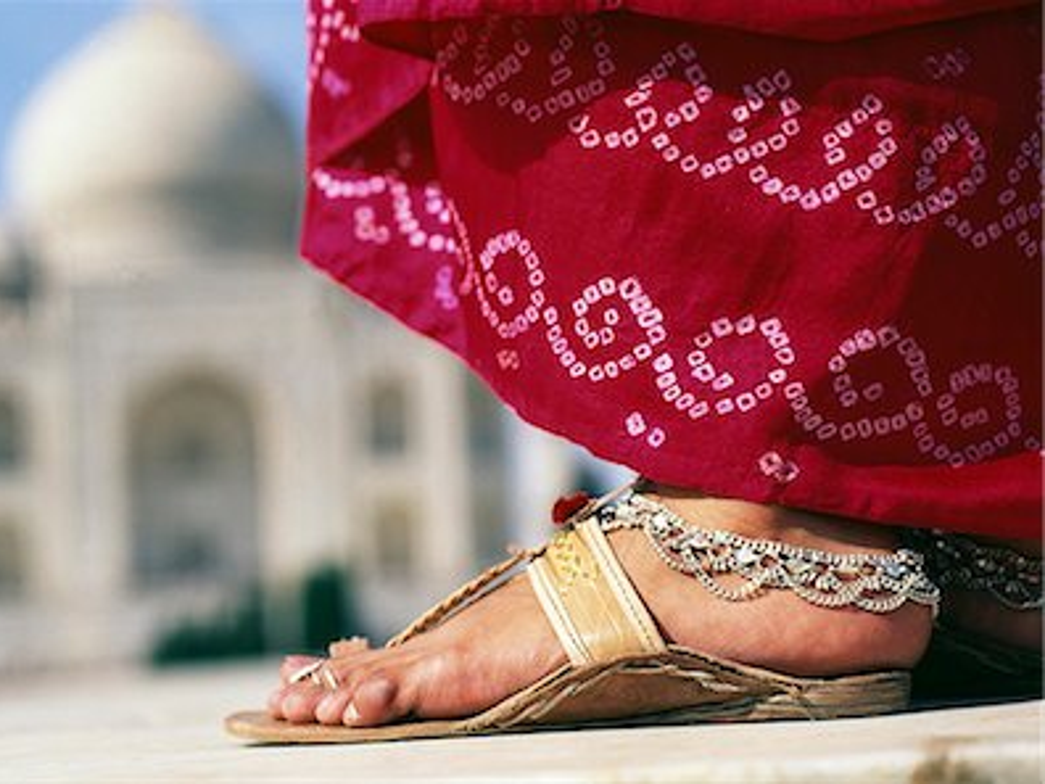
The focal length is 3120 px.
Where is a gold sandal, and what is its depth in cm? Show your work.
Pixel: (637, 648)
Edge pixels: (230, 716), (932, 595)
Span in the image = √((932 - 230)² + (716 - 595)²) = 712 px
Physical span ≈ 24.1 cm
Depth = focal length · physical span / span in the image = 3120 · 24.1 / 712 = 105.6 cm
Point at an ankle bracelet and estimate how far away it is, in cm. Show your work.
Pixel: (774, 563)
Edge pixels: (600, 521), (938, 597)
Span in the image = √((938 - 600)² + (597 - 521)²) = 346 px
Physical span ≈ 11.9 cm
Depth = focal length · physical span / span in the image = 3120 · 11.9 / 346 = 107.3 cm
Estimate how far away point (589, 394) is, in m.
1.09
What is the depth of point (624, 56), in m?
1.07
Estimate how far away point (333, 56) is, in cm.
122.3
